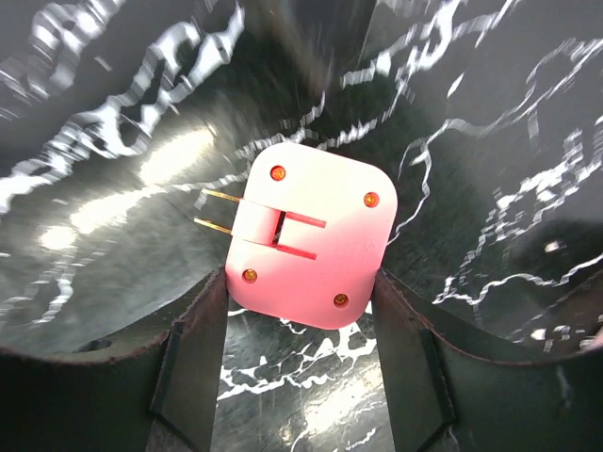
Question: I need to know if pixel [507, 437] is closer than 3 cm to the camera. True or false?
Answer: False

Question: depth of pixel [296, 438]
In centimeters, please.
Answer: Around 19.6 cm.

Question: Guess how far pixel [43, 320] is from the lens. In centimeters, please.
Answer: Close to 18.4 cm.

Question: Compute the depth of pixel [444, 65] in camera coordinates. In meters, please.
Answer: The depth is 0.191 m.

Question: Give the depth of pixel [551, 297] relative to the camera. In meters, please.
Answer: The camera is 0.202 m from pixel [551, 297].

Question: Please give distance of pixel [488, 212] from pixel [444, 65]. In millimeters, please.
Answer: Around 81 mm.

